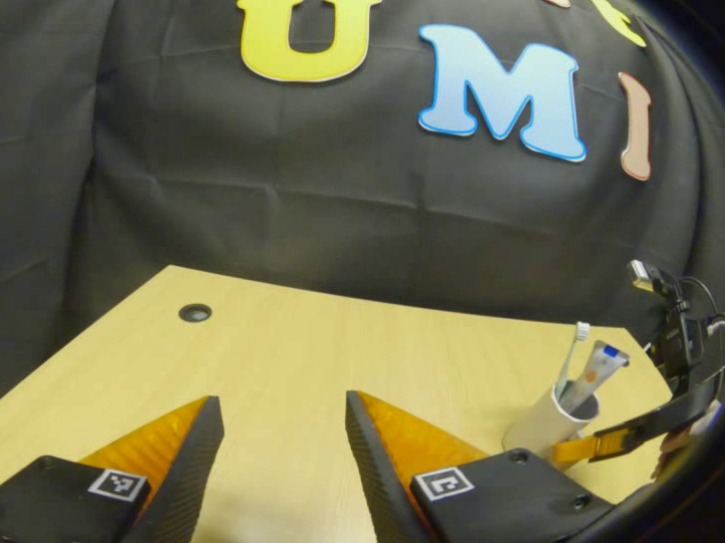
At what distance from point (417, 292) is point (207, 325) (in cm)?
50.7

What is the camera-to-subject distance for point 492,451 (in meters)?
0.347

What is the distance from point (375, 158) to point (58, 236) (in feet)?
3.097

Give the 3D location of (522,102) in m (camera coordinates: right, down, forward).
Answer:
(0.424, -0.450, 0.609)

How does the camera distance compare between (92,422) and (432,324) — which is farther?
(432,324)

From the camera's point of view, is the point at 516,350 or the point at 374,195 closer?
the point at 516,350

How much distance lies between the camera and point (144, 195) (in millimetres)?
724

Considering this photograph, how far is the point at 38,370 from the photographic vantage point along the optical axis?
0.266 meters

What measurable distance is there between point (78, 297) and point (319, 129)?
0.969 m

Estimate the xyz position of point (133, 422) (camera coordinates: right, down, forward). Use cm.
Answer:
(-26.7, 22.2, 27.6)

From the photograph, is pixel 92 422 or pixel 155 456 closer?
pixel 155 456

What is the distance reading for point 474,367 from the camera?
0.527 metres

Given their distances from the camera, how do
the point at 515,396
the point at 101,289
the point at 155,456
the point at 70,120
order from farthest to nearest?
1. the point at 101,289
2. the point at 70,120
3. the point at 515,396
4. the point at 155,456

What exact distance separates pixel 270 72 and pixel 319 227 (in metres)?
0.472

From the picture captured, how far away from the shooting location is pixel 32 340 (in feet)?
1.716

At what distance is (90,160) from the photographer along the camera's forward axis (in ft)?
2.238

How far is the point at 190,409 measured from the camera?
11.4cm

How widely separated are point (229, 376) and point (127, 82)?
98.6 cm

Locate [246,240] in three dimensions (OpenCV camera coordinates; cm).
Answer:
(-29.1, -9.0, 76.7)

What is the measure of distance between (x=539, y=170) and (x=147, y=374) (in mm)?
946

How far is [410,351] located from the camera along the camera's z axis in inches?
21.58

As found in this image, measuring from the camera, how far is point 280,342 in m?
0.510

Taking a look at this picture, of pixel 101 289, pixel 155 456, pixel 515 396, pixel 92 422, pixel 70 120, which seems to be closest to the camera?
pixel 155 456
